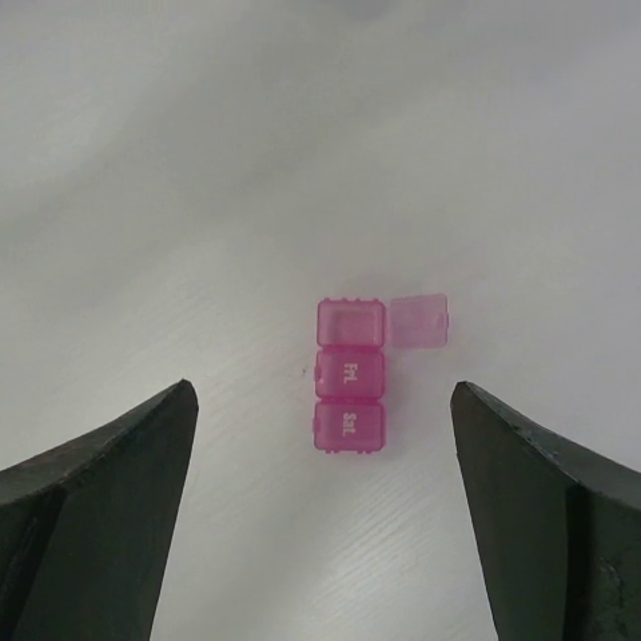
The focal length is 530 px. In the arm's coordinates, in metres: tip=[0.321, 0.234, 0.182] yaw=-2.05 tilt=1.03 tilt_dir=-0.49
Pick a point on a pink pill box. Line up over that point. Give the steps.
Pink pill box: pixel (354, 327)
Going straight down, the gripper lands at: (322, 402)
Offset right in the image ≈ 0.018 m
Offset up in the image ≈ 0.042 m
Image right, in the arm's axes = (cos(yaw), sin(yaw)) = (cos(-2.05), sin(-2.05)) = (-0.461, -0.887)
Image up, in the arm's axes = (-sin(yaw), cos(yaw)) = (0.887, -0.461)
Move = offset right × image right + offset up × image up = 0.018 × (-0.461, -0.887) + 0.042 × (0.887, -0.461) = (0.029, -0.035) m
New position = tip + move = (0.321, 0.234) + (0.029, -0.035) = (0.350, 0.199) m
Distance to move = √(0.029² + (-0.035)²) = 0.045 m
Lined up before moving (within 0.02 m)? 0.045 ≥ 0.02, so no
